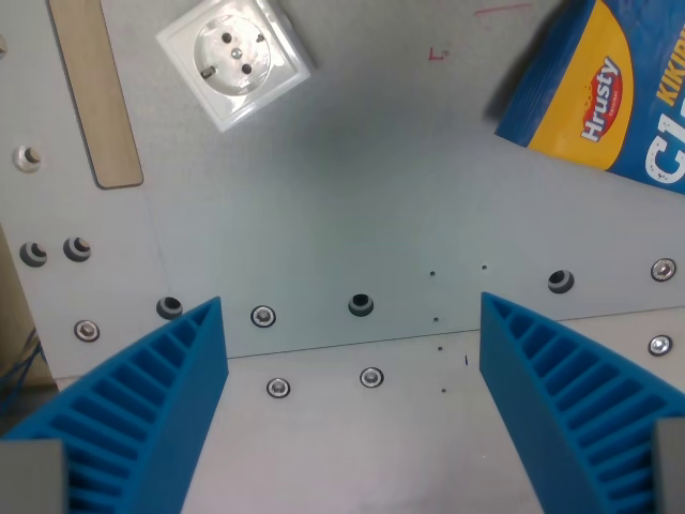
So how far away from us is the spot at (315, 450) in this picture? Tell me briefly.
22.8 inches or so.
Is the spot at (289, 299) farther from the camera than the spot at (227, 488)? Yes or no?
no
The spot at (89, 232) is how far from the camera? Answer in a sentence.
Its depth is about 19.1 inches.
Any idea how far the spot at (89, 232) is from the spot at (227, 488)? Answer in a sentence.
That's roughly 10.6 inches.
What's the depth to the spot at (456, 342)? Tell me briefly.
About 20.9 inches from the camera.
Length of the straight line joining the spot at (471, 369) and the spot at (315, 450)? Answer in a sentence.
That's roughly 6.2 inches.
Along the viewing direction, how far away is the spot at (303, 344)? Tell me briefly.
Maybe 20.9 inches.
